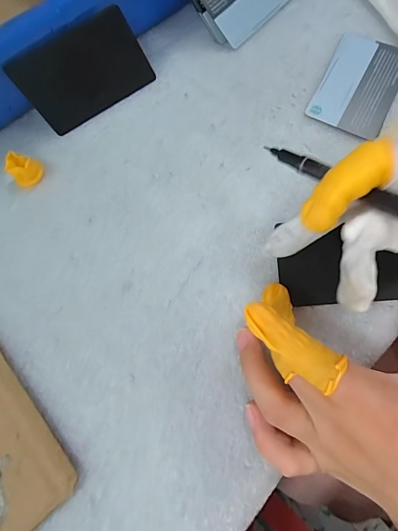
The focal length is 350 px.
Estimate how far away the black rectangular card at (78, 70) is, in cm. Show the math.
Endpoints: (29, 103), (136, 38)
Actual size ≈ 8.9 cm
Size in the image = √((136 − 29)² + (103 − 38)²) = 125 px
Distance from the camera = focal length × actual size / size in the image = 350 × 8.9 / 125 = 24.9 cm
